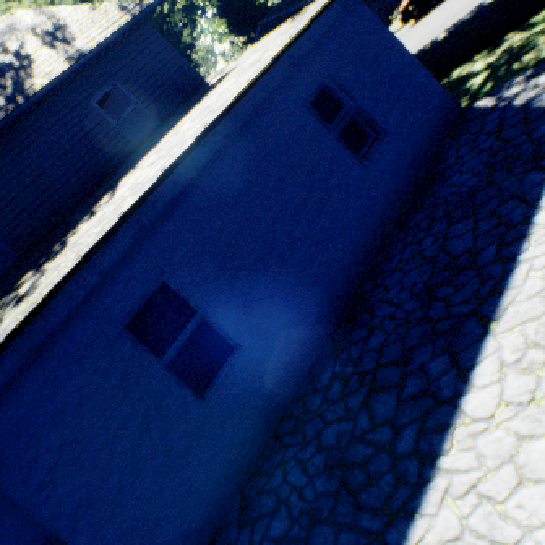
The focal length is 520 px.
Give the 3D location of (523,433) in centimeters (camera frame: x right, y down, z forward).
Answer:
(191, 123, 447)

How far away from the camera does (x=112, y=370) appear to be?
632 cm

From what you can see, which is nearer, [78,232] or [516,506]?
[516,506]

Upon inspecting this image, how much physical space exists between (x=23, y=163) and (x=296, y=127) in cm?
643

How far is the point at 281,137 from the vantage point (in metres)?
8.45

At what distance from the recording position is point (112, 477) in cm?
609

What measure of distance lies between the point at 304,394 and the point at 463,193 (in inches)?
151

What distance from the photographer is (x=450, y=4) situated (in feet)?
68.5

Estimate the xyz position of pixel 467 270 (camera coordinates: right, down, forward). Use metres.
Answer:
(2.30, -0.06, 6.63)

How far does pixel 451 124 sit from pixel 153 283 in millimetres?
7179

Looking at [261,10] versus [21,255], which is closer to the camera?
[21,255]

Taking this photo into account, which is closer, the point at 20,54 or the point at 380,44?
the point at 380,44

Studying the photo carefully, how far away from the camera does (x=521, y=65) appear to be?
1019 centimetres

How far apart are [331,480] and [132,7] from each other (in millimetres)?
13044

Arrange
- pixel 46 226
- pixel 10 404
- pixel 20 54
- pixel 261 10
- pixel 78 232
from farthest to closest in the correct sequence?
pixel 261 10
pixel 20 54
pixel 46 226
pixel 78 232
pixel 10 404

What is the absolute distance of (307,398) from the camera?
286 inches

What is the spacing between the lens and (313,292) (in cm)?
812

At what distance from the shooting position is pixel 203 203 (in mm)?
7443

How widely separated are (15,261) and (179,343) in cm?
572

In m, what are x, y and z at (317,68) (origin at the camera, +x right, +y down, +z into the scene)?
(0.77, -3.66, 9.19)

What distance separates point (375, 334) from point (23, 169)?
849cm

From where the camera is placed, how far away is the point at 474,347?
5.57m

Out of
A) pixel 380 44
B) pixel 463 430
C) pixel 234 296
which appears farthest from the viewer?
pixel 380 44
